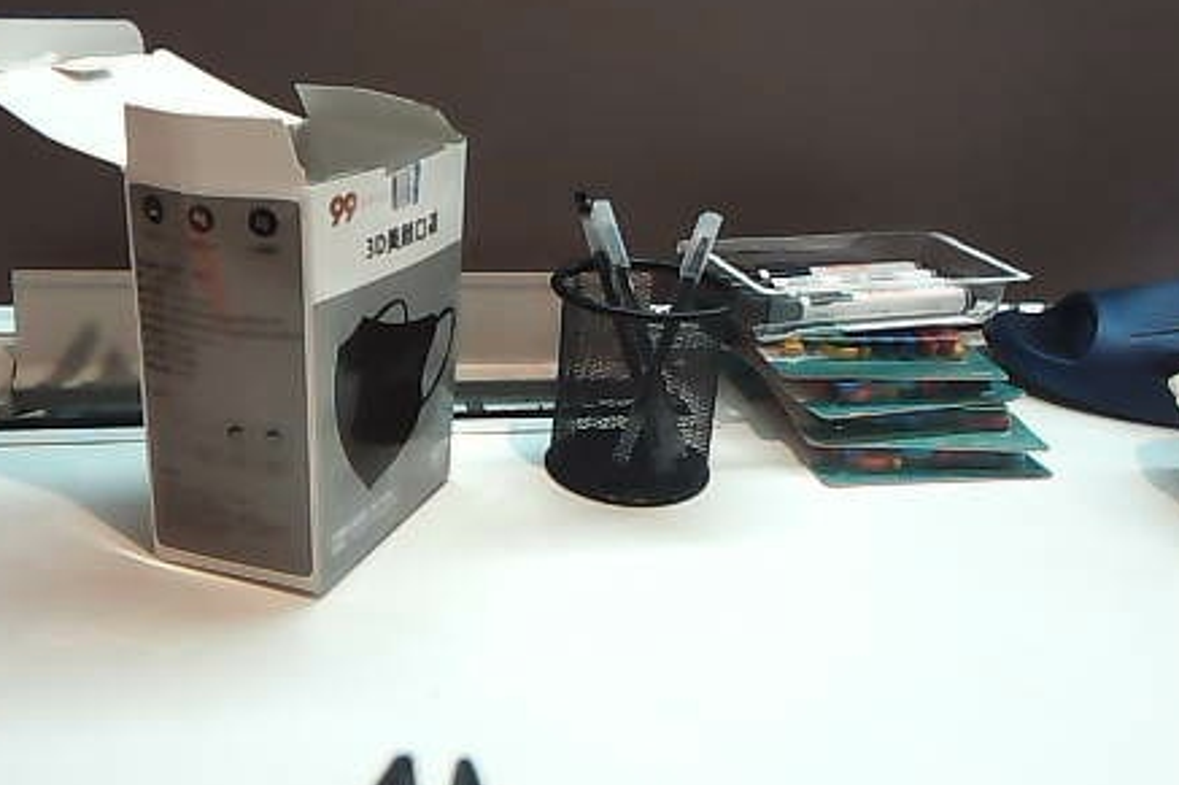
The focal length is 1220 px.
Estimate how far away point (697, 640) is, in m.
0.481
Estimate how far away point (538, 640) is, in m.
0.475
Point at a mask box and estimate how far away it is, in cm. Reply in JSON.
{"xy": [295, 241], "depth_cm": 44.6}
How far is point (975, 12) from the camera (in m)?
0.761
